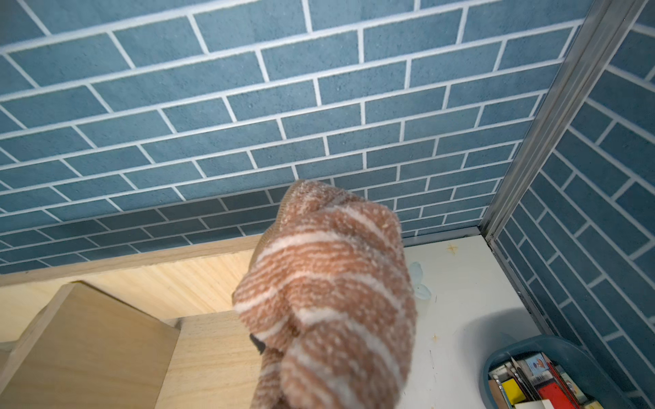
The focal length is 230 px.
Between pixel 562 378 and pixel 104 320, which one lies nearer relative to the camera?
pixel 104 320

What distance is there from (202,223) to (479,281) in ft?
1.971

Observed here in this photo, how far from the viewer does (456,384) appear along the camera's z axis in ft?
1.281

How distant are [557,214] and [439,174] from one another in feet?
0.691

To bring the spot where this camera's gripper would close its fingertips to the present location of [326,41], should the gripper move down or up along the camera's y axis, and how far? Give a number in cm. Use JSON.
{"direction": "up", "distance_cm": 23.8}

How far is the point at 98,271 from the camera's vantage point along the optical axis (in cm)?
16.2

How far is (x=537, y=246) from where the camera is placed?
0.467 meters

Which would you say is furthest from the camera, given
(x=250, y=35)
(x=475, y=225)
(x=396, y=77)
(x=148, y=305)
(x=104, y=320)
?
(x=475, y=225)

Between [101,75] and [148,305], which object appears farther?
[101,75]

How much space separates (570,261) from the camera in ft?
1.319

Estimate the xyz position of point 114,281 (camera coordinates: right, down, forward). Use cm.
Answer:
(-15.7, 5.1, 16.9)

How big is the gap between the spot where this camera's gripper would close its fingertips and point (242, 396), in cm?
16.7

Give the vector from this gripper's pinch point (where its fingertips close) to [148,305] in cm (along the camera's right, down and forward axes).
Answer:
(-15.5, 2.8, 10.4)

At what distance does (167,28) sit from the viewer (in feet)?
0.860

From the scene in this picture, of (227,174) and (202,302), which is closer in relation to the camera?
(202,302)

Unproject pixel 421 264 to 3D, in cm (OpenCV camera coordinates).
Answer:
(22.0, 12.2, 53.1)

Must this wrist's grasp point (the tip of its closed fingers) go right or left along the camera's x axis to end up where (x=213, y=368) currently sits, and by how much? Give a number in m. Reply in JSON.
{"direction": "left", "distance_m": 0.109}

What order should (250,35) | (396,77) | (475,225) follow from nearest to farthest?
1. (250,35)
2. (396,77)
3. (475,225)

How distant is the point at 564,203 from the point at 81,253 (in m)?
0.967

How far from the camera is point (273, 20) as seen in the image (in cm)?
26.0

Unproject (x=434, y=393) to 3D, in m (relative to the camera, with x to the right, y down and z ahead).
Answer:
(0.182, 0.292, 0.386)

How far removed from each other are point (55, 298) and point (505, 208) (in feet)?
2.234

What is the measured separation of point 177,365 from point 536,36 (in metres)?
0.554

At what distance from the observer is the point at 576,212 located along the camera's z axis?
1.233ft

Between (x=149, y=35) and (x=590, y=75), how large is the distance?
22.21 inches

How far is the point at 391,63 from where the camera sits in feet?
0.984

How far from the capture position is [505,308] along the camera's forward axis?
1.492ft
